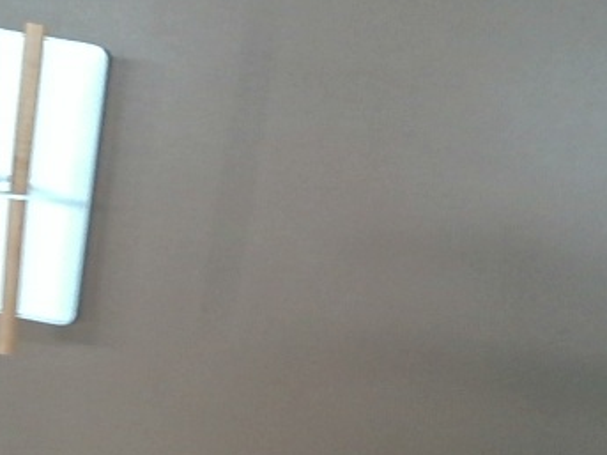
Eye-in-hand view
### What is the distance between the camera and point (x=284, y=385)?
Approx. 60.6 cm.

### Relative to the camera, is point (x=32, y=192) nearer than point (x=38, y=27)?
No.

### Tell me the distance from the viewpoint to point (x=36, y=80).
Approx. 47.1 cm.

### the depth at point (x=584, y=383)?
Approx. 61.2 cm.

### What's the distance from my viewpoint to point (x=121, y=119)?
Approx. 57.5 cm.

